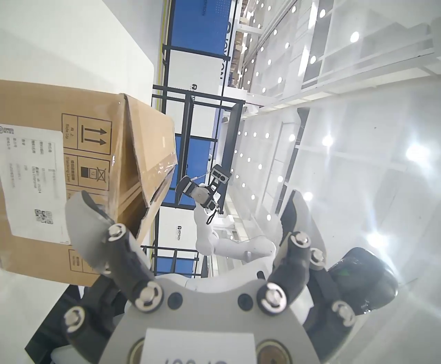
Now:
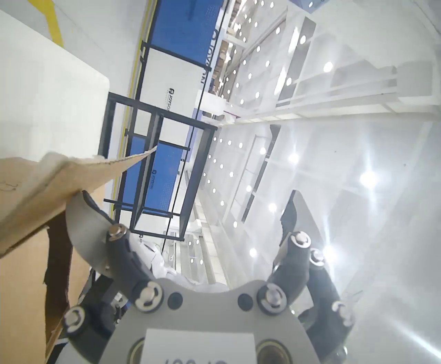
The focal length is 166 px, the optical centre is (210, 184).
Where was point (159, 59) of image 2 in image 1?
[180, 58]
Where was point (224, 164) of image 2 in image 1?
[251, 157]
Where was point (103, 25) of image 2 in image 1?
[130, 34]
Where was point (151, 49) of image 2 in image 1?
[171, 51]
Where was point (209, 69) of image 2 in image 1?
[228, 58]
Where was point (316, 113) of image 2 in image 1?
[347, 88]
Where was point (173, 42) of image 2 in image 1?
[192, 40]
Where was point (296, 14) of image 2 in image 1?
out of view
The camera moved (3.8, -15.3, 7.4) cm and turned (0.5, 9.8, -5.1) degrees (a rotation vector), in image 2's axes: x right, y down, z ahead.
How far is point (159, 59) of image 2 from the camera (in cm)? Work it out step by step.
Same point in image 1: (180, 58)
Lens distortion: too large to triangulate
Depth ≈ 251.9 cm
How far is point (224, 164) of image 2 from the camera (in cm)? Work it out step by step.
Same point in image 1: (251, 157)
Lens distortion: small
Without the rotation = (251, 157) rotated by (-0.5, -9.8, 5.1) degrees = (224, 162)
Disparity in y = 162 - 164 = -2 px, too small to triangulate
Depth ≈ 823.8 cm
